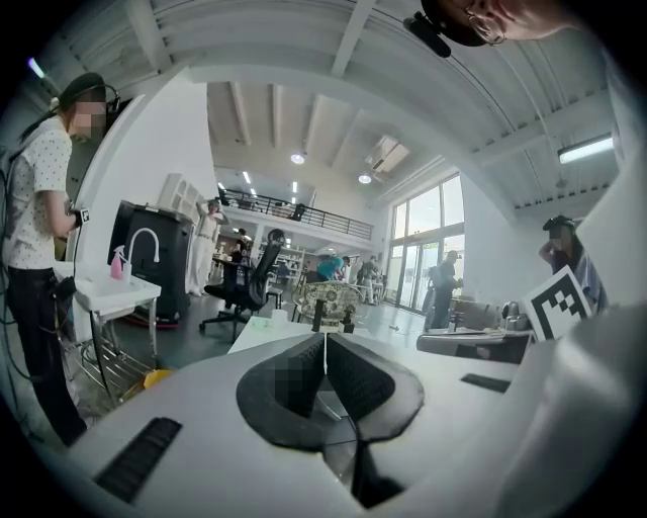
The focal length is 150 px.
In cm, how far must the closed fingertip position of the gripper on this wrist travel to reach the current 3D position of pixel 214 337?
160.4

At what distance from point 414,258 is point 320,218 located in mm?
4216

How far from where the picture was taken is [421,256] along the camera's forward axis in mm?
4614

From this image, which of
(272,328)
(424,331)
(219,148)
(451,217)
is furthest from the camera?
(219,148)

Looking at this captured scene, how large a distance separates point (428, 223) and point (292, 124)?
6.135 metres

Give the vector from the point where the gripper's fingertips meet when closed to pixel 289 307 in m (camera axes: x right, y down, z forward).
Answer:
(-0.704, 0.956, 2.876)

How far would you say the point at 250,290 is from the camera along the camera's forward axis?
126.4 centimetres

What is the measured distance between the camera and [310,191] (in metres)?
6.511

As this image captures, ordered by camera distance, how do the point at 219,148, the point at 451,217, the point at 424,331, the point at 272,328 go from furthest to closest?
the point at 219,148 → the point at 451,217 → the point at 424,331 → the point at 272,328

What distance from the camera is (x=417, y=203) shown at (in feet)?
16.875

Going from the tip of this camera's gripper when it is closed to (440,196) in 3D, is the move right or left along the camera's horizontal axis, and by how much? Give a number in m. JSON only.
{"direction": "right", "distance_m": 3.820}

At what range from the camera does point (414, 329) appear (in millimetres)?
2736

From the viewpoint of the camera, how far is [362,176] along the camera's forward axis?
222.01 inches

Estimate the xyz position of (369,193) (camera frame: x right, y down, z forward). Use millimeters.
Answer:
(2207, -3094, 6866)

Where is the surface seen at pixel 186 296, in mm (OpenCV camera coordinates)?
(-1511, 433, 1315)

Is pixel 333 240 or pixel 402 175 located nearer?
pixel 402 175

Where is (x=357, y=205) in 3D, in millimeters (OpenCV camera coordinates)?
(1600, -2474, 6944)

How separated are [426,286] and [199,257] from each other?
18.872 ft

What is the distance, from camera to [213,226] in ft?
7.793

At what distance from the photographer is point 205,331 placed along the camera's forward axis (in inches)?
46.24

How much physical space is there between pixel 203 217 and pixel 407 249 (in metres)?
6.095

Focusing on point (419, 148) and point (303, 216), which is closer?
point (419, 148)

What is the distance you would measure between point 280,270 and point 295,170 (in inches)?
172.61

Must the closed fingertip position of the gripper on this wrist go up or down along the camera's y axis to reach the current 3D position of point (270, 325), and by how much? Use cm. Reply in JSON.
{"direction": "down", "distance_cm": 29.0}

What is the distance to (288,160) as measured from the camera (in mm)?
5828

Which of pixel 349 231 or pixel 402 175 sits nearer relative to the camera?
pixel 402 175

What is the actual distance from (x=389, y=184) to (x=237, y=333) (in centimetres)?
692.7
